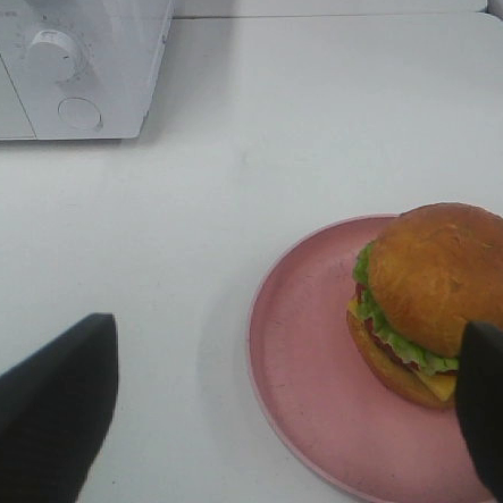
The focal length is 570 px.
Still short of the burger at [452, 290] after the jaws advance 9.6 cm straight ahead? yep
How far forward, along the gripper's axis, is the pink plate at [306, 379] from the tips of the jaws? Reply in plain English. Counting only the direction the gripper points, the pink plate at [306, 379] is ahead of the jaw tips by 20.4 cm.
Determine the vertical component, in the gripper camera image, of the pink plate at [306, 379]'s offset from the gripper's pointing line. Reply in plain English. Viewed through the wrist-mounted camera, the pink plate at [306, 379] is displaced vertically from the gripper's boresight by 16.3 cm down.
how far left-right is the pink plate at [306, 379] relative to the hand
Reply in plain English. The left-right offset of the pink plate at [306, 379] with respect to the end effector is 1.1 cm right.
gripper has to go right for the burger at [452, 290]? yep
